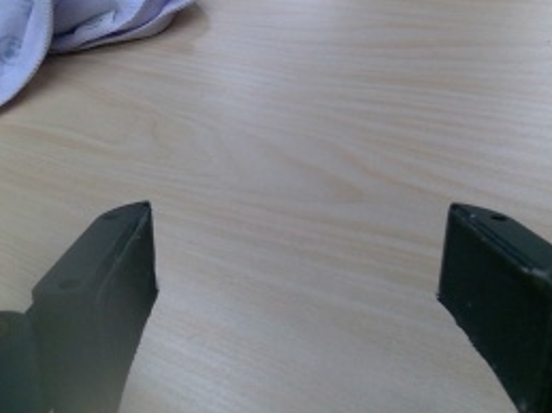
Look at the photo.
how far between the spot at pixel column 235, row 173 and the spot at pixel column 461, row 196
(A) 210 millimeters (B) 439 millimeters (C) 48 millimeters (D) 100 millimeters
(D) 100 millimeters
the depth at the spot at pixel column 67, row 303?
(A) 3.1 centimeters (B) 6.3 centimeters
(B) 6.3 centimeters
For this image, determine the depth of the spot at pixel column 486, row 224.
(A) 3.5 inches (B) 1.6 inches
(A) 3.5 inches
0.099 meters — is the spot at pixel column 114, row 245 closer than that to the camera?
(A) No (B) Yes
(B) Yes
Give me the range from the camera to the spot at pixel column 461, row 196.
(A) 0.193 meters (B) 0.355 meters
(A) 0.193 meters
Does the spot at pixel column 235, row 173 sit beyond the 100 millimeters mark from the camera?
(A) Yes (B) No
(A) Yes
